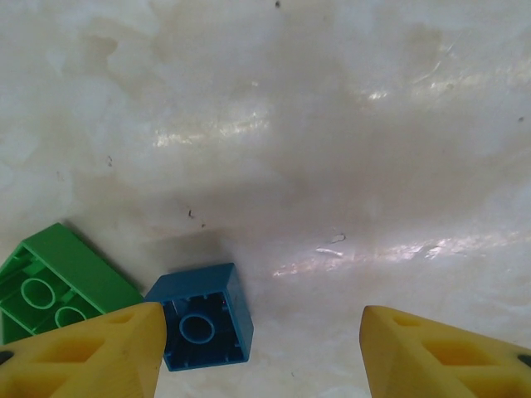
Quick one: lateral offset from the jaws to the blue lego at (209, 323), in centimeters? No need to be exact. 2 centimeters left.
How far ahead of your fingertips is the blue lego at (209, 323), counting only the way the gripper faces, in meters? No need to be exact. Estimated 0.02 meters.
